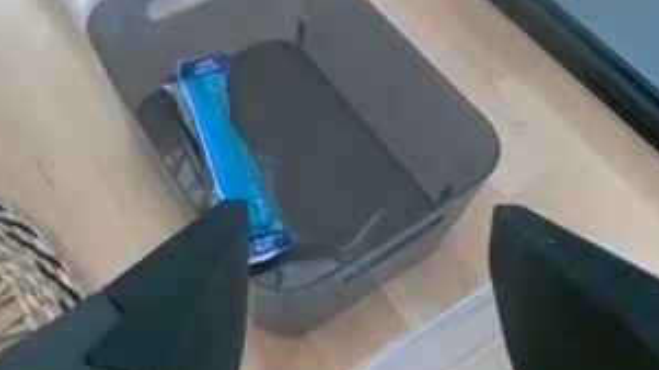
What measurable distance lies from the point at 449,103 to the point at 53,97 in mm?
245

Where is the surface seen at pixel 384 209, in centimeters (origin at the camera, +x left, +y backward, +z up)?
(-3.0, -40.5, -1.3)

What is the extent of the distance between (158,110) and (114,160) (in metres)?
0.04

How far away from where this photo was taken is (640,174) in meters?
0.43

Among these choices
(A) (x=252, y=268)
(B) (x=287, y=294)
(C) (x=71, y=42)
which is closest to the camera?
(B) (x=287, y=294)

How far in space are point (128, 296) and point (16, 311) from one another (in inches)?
12.48

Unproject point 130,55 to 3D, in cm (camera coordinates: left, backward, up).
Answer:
(11.5, -40.0, 7.5)

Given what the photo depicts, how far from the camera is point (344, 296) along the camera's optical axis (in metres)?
0.35

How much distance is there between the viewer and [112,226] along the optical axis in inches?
15.34

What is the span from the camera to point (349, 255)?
1.271ft

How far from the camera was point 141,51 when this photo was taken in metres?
0.40

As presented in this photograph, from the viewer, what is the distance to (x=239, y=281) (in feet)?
0.33

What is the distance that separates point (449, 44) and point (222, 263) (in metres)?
0.42

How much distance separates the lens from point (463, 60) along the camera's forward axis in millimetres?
472

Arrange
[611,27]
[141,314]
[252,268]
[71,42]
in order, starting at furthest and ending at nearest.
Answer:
[611,27] → [71,42] → [252,268] → [141,314]

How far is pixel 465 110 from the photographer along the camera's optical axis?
1.140 feet

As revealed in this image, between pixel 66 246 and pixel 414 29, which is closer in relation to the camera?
pixel 66 246

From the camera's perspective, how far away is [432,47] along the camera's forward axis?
476mm

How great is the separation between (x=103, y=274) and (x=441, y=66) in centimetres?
24.9

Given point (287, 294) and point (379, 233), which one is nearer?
point (287, 294)

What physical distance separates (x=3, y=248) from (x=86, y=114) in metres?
0.10

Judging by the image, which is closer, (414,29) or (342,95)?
(342,95)

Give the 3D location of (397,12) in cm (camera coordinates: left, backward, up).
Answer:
(-4.7, -49.2, 12.2)
